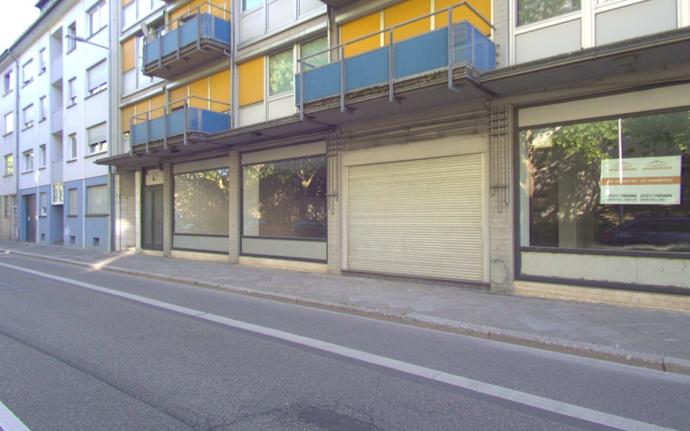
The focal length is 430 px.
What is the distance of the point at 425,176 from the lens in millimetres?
9131

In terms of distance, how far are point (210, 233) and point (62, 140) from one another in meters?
14.2

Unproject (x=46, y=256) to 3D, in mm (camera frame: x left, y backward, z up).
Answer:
(12909, -17971, -1738)

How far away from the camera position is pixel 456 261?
8.72m

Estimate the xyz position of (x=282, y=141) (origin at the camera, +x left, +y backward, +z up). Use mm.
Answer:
(1713, -11644, 1951)

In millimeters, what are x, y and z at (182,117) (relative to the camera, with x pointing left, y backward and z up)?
(4718, -12262, 2769)

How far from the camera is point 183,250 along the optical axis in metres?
14.8

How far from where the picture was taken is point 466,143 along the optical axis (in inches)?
337

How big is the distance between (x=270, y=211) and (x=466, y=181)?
12075mm

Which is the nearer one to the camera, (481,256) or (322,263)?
(481,256)

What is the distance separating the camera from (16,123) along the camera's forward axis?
28.0 meters

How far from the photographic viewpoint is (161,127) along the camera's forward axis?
13.1m

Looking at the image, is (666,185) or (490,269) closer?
(666,185)

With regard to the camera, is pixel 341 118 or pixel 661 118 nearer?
pixel 661 118

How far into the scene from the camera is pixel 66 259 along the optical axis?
16.6 m

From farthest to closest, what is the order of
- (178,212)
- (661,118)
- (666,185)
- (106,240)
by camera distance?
(106,240)
(178,212)
(661,118)
(666,185)

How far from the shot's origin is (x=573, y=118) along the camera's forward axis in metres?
7.42

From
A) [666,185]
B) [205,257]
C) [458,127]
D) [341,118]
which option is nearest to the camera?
[666,185]

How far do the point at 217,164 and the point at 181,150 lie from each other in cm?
132

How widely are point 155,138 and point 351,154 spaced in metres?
6.79

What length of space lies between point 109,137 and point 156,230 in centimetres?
515

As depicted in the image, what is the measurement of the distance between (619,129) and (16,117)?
112ft

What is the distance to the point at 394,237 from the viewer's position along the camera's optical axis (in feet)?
31.6
